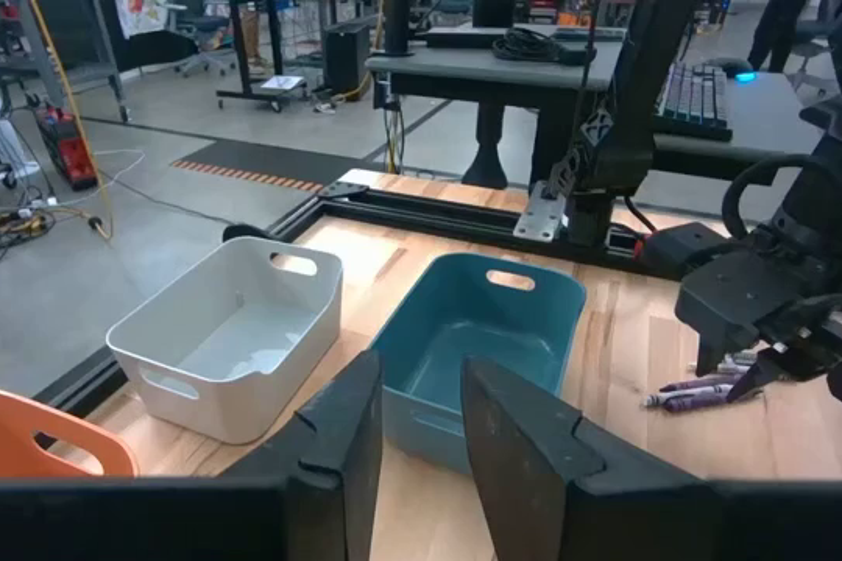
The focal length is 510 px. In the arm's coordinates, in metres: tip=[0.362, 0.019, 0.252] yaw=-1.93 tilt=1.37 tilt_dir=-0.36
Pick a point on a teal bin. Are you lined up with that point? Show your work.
Teal bin: pixel (463, 317)
Where the gripper would land if lowered straight down: below the picture
Gap right in the picture ≈ 0.080 m
Gap up in the picture ≈ 0.347 m
Picture right, in the arm's axes = (cos(yaw), sin(yaw)) = (cos(-1.93), sin(-1.93)) = (-0.352, -0.936)
Picture up, in the arm's axes = (-sin(yaw), cos(yaw)) = (0.936, -0.352)
Move = gap right × picture right + gap up × picture up = 0.080 × (-0.352, -0.936) + 0.347 × (0.936, -0.352) = (0.297, -0.197) m
Goal = tip + move = (0.362, 0.019) + (0.297, -0.197) = (0.659, -0.178) m
Distance to move = √(0.297² + (-0.197)²) = 0.356 m
Lined up (within 0.02 m)? 0.356 ≥ 0.02, so no
